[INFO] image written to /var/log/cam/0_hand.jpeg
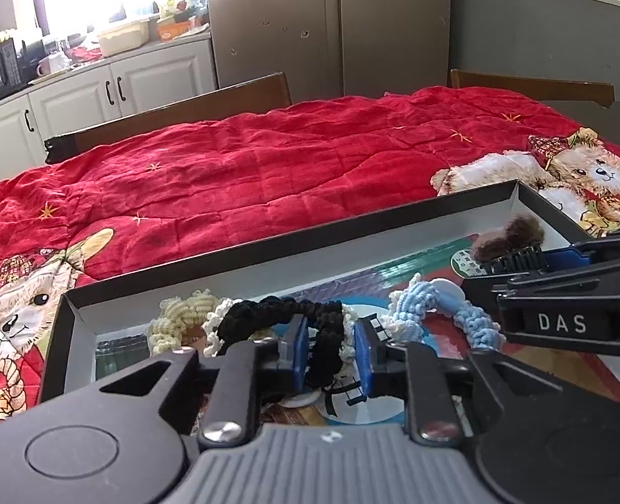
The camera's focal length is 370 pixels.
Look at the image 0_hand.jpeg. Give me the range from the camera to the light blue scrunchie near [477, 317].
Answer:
approx. 17.5 cm
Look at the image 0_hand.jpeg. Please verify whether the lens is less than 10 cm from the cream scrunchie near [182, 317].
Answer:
no
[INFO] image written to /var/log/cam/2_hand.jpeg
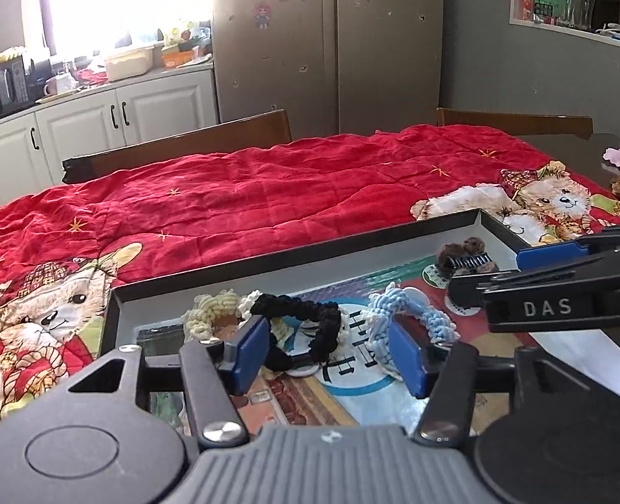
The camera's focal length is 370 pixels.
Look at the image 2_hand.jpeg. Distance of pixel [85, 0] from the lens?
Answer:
approx. 141.9 cm
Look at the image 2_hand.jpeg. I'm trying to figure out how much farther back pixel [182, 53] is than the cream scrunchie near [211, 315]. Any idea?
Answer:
approx. 127.2 cm
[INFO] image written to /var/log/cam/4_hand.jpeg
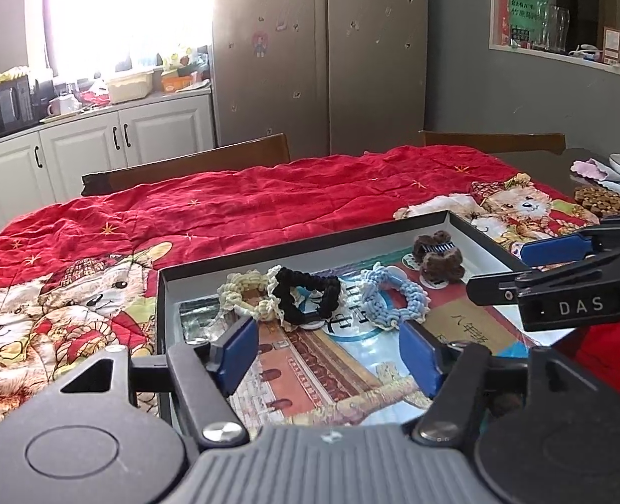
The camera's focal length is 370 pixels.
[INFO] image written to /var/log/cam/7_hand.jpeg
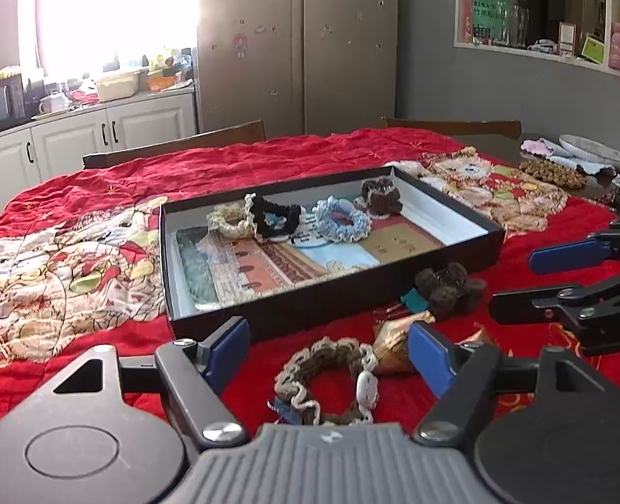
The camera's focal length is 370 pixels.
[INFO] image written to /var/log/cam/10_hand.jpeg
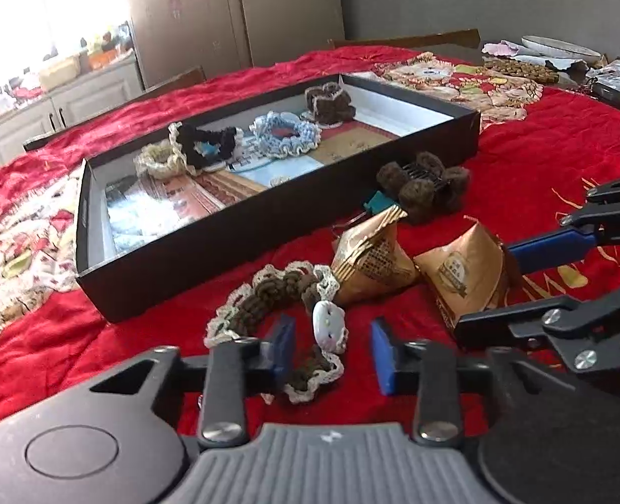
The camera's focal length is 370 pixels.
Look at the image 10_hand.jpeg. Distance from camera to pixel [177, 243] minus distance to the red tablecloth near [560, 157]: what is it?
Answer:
approx. -7.9 cm
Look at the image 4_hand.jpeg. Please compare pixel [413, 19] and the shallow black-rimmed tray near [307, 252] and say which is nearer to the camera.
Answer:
the shallow black-rimmed tray near [307, 252]
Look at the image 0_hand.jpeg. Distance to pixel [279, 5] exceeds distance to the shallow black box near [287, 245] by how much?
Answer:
approx. 82.3 cm
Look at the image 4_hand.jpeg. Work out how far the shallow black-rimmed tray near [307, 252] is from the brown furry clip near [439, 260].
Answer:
approx. 12.7 cm
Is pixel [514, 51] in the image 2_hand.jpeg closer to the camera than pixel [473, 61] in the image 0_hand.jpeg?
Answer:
yes
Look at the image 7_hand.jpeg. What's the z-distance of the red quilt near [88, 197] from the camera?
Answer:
approx. 52.1 cm
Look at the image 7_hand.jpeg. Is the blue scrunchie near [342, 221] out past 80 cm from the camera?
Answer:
no
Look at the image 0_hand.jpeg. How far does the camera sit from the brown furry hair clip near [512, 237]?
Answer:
approx. 18.3 cm
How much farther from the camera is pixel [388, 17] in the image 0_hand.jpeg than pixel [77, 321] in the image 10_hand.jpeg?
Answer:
92.8 cm
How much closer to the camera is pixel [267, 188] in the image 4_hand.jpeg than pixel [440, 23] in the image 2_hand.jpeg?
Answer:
67.2 cm
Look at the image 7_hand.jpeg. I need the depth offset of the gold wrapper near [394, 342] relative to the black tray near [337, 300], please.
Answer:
approx. -5.4 cm
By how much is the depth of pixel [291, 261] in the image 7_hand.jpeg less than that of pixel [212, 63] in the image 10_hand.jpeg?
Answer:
95.7 cm
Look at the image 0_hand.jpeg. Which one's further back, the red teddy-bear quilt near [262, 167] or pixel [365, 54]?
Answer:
pixel [365, 54]
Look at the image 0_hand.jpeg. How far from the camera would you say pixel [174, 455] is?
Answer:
approx. 5.4 cm
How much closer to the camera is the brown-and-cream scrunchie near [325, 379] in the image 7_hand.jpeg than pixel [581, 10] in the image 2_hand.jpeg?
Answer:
51.0 cm
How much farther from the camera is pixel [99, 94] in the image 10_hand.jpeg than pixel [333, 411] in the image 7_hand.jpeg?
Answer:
122.6 cm
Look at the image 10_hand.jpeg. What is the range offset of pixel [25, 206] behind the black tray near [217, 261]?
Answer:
approx. 14.7 cm
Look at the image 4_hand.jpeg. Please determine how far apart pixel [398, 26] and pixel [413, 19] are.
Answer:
approx. 8.0 cm
